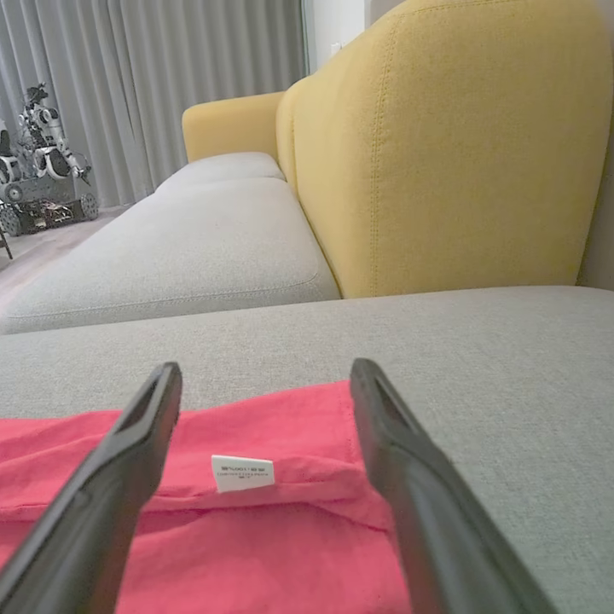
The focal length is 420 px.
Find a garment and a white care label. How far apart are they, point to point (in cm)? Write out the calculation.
Garment: at (283, 547), depth ≈ 19.3 cm
White care label: at (242, 474), depth ≈ 18.7 cm
Difference in the image plane ≈ 4.0 cm
Depth difference = 19.3 - 18.7 = 0.6 cm
Distance = √(difference in the image plane² + depth difference²) = √(4.0² + 0.6²) = 4.0 cm
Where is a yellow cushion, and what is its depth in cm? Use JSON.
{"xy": [454, 112], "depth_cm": 46.0}
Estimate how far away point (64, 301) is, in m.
0.65
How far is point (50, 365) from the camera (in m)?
0.38
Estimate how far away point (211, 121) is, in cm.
263.9
